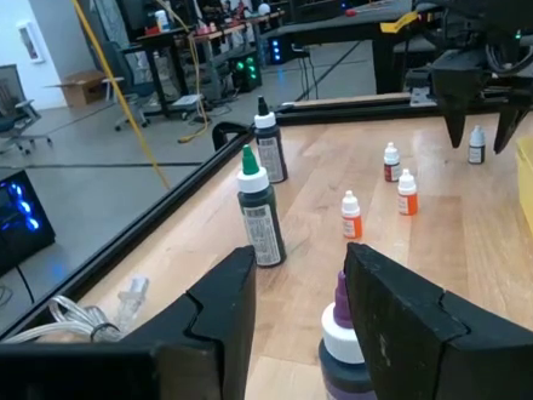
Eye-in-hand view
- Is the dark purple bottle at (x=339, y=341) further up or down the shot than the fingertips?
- In the shot, the dark purple bottle at (x=339, y=341) appears further down.
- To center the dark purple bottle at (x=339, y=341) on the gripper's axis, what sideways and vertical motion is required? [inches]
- Shift 1.3in right and 3.7in down.
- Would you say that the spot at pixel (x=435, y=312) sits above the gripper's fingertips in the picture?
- No.
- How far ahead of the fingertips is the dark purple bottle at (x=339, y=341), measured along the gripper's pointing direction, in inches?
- About 2.9in along the axis.
